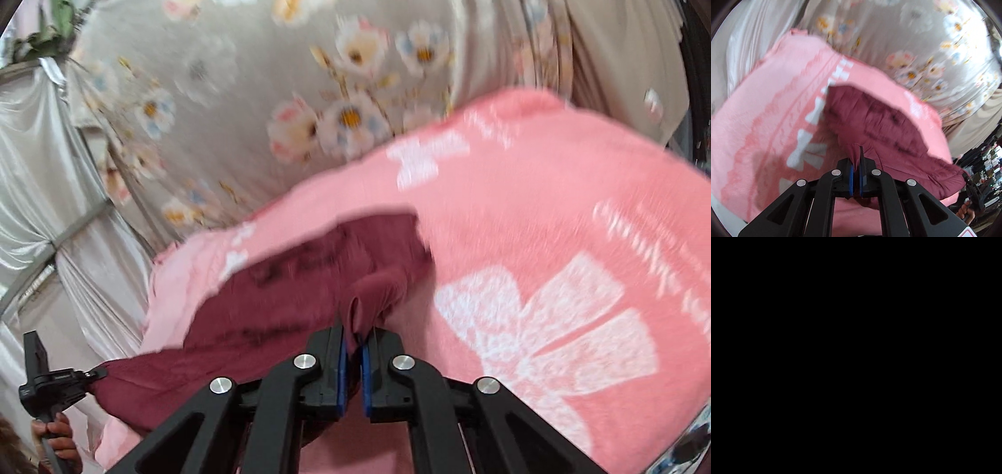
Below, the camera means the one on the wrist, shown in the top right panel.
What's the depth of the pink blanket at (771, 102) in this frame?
280 millimeters
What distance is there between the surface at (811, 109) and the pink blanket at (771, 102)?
144 millimeters
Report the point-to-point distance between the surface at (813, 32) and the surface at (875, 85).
551 millimeters
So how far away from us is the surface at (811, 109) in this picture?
346 millimeters
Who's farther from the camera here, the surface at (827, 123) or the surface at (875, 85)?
the surface at (875, 85)
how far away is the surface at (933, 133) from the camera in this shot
777 millimeters
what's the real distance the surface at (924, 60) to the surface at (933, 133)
574 millimeters
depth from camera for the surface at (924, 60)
601 millimeters
